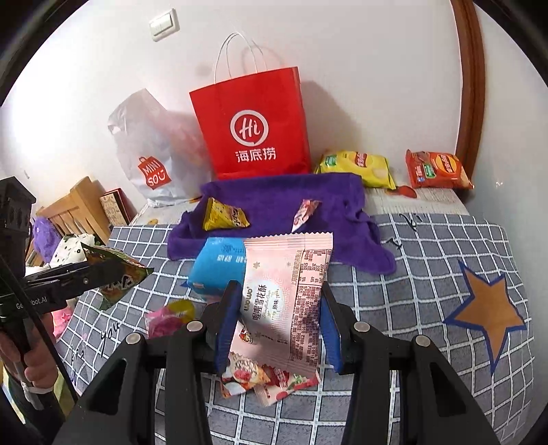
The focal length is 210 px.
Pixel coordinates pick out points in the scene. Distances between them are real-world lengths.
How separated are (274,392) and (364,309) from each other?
0.505ft

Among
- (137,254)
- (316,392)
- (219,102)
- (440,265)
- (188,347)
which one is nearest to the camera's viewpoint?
(188,347)

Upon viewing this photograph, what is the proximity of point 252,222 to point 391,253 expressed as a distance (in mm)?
259

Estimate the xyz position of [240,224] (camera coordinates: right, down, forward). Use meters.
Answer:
(-0.070, -0.016, 0.392)

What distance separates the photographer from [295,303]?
10.2 cm

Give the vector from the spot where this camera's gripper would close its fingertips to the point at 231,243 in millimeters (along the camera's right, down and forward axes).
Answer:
(-68, -22, 168)

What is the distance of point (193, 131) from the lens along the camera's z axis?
1.602ft

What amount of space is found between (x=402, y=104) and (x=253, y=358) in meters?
0.596

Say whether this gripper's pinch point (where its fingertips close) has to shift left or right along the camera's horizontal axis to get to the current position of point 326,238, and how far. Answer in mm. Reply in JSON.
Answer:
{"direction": "right", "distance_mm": 25}

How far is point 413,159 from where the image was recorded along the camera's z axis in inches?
17.27

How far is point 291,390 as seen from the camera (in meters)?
0.179

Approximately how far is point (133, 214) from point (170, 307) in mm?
809

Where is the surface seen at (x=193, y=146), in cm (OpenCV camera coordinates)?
(-21.6, -21.9, 47.4)

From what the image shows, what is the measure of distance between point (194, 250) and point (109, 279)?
21.9 centimetres

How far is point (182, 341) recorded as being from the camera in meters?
0.066

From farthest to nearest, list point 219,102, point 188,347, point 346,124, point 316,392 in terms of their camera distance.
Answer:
point 346,124 → point 219,102 → point 316,392 → point 188,347

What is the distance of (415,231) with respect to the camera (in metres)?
0.321

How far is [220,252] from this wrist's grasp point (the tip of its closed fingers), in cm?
17.8

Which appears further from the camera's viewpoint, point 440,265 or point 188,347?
point 440,265

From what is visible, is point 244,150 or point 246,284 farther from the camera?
point 244,150

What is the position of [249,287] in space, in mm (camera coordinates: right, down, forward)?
(-16, 30, 113)

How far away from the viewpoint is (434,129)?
412 millimetres

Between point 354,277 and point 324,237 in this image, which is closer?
point 324,237

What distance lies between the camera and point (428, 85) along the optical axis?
1.102 feet

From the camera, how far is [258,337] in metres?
0.104

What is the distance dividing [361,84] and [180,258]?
1.851 ft

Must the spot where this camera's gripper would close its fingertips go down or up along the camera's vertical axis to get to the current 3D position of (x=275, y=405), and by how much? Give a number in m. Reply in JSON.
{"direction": "down", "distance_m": 0.155}
